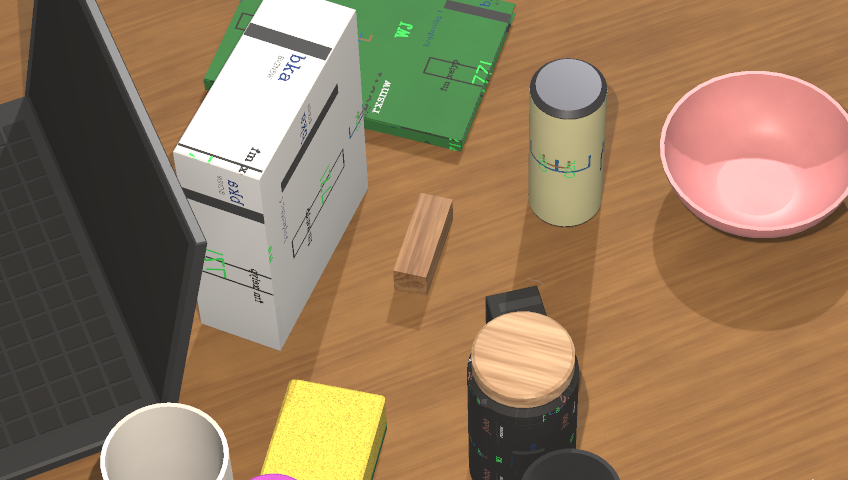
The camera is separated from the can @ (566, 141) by 1.84m.
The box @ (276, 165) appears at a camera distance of 1.73m.
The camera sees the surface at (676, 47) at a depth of 2.02m.
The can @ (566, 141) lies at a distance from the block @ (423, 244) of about 0.13m.
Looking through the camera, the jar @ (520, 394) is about 1.68m away.
